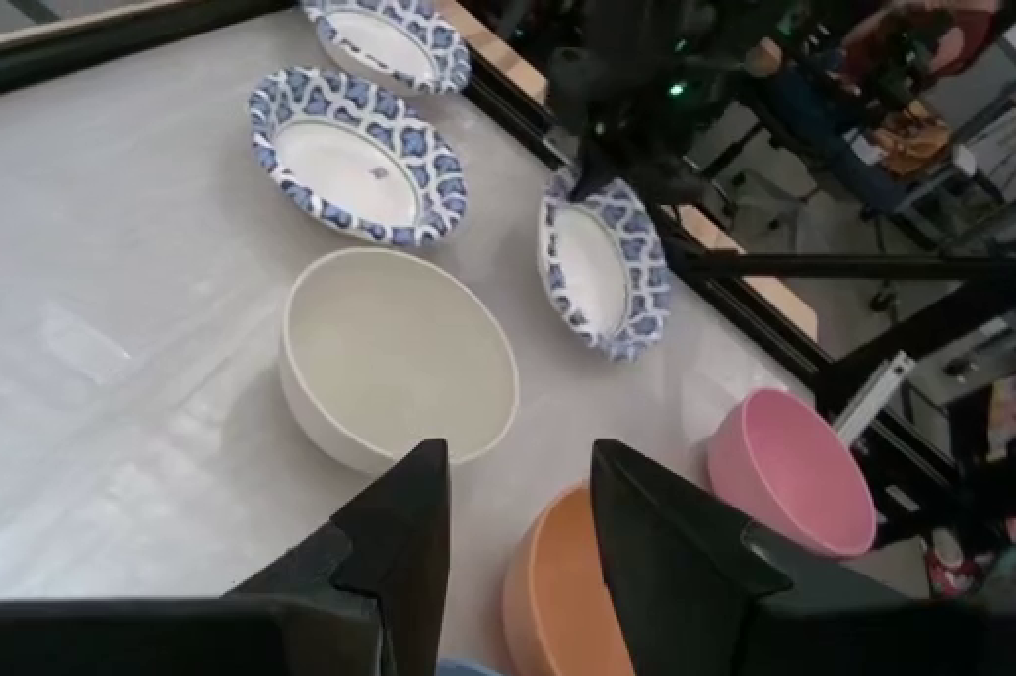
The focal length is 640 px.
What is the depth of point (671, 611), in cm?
7.4
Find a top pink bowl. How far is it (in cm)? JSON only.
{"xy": [786, 475], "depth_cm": 61.5}
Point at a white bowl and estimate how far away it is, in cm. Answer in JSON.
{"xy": [397, 353], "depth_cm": 48.5}
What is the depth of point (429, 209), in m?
0.582
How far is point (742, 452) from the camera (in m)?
0.530
